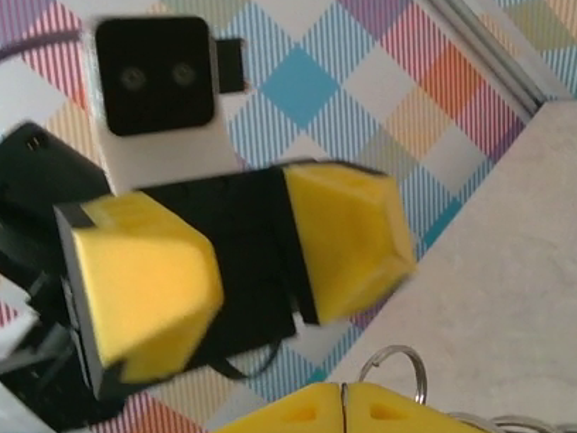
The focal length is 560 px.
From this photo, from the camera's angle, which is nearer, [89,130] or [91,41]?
[91,41]

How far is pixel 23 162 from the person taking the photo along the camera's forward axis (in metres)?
0.26

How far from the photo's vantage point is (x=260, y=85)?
0.79m

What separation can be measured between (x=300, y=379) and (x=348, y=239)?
2.441ft

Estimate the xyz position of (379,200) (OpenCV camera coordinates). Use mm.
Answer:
(26, -5, 157)

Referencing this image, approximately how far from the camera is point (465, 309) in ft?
2.17

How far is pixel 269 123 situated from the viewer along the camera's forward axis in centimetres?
79.8

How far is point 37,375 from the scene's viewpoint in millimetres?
292

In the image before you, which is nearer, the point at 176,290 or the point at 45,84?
the point at 176,290

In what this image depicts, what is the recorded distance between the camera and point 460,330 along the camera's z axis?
643mm

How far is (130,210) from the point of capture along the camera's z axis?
0.16m

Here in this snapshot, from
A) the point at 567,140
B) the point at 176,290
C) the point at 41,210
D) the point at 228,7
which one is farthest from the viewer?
the point at 228,7

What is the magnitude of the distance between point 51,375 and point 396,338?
0.53m

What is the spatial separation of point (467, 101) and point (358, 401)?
2.805 ft

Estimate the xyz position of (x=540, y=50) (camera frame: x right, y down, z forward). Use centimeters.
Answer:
(36.2, -23.9, 76.3)

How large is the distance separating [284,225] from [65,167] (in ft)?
0.39

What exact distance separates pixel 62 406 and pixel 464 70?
2.483 feet

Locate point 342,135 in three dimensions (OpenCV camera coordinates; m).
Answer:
(0.082, -0.122, 0.825)

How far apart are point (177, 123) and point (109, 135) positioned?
2.5 centimetres

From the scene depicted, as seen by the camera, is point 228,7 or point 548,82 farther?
point 548,82

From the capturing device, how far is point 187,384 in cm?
83.3

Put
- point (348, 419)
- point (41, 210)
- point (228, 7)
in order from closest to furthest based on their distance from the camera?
point (348, 419), point (41, 210), point (228, 7)

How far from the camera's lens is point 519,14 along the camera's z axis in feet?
2.41
